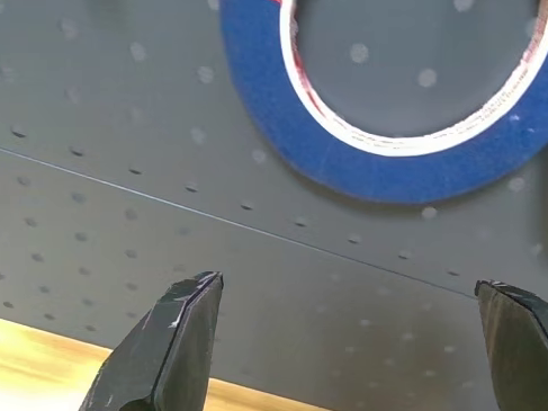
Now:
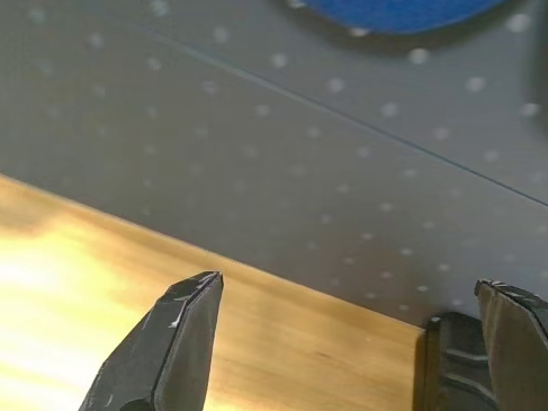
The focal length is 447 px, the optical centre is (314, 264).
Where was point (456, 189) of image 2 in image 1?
[473, 317]
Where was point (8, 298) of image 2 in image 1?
out of view
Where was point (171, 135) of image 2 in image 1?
hidden
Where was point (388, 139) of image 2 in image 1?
[406, 279]
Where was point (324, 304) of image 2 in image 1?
out of view
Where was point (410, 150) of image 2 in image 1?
[427, 287]
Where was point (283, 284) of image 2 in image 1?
[308, 410]
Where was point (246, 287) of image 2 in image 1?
out of view
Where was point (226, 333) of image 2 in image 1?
out of view
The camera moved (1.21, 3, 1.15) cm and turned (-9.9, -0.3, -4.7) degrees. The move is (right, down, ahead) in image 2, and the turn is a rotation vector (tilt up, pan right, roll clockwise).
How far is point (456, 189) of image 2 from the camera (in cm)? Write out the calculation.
In image 1: (473, 317)
Lens distortion: small
Without the rotation = (473, 317) rotated by (9.9, 0.3, 4.7) degrees = (473, 252)
Shift in y = 252 − 189 = 63 px
Pixels from centre = 252 − 264 = -12 px
Depth = (focal length × move down − pixels from centre × move ahead) ÷ shift = (447 × 3 − (-12) × 1.15) ÷ 63 = (1341 − (-13.8)) ÷ 63 = 1354.8 ÷ 63 = 21.5 cm
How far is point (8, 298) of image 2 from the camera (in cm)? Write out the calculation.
In image 1: out of view, so can't triangulate
Depth ≈ 22.7 cm
